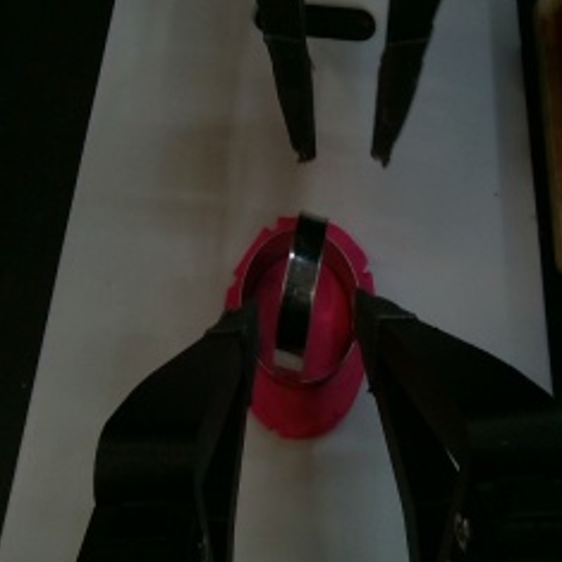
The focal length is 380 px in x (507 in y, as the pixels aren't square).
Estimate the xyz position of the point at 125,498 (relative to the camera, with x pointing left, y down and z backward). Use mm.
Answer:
(30, 31, -71)

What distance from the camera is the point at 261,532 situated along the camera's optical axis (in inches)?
7.29

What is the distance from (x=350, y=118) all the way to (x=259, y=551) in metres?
0.193

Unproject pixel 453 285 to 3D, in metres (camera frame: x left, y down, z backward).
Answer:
(-0.098, 0.002, -0.210)

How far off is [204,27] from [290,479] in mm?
224

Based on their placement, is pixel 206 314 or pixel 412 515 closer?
pixel 412 515

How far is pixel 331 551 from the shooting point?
7.20 inches

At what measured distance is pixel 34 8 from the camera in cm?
26.1

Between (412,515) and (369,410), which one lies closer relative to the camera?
(412,515)

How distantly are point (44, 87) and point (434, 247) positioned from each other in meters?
0.263

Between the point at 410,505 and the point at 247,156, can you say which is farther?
the point at 247,156

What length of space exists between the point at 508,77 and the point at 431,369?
0.224 m

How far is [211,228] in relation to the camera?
0.223 m

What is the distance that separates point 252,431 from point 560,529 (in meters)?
0.148

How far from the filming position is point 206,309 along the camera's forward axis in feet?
0.694

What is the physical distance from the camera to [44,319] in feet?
0.696

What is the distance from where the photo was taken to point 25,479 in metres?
0.192

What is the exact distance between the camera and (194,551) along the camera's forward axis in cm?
7.0

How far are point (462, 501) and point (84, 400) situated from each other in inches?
7.51

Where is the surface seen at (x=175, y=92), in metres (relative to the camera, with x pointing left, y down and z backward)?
(0.069, -0.093, -0.244)

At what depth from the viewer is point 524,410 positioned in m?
0.072
